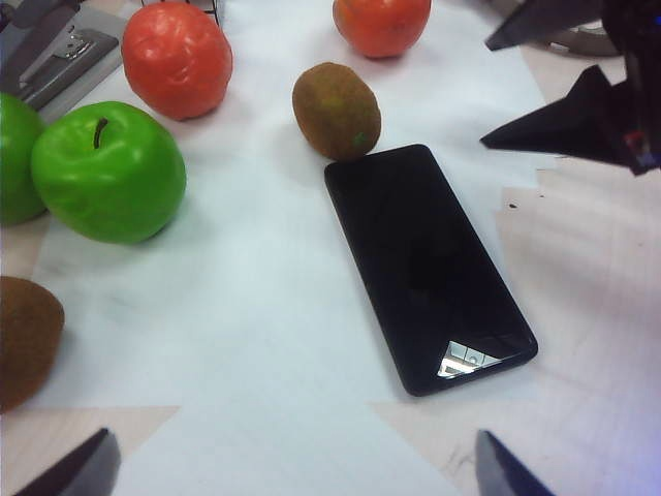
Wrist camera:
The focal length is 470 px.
### If the fruit located at column 108, row 173 must end up exactly halfway across the photo, which way does it travel, right or left?
right

### If this photo were flipped top-to-bottom, would the kiwi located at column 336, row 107 be to the left or right of the fruit located at column 108, row 173?
right

